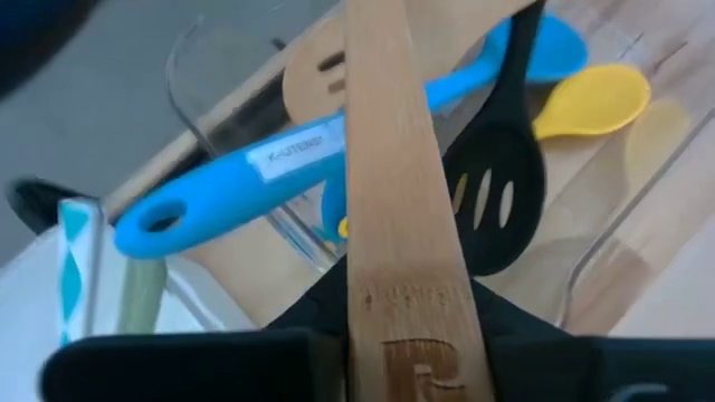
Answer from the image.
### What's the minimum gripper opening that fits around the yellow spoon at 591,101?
59 mm

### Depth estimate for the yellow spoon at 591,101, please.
219 mm

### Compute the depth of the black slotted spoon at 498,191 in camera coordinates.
182 mm

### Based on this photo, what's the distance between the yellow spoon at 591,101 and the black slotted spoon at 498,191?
98 mm

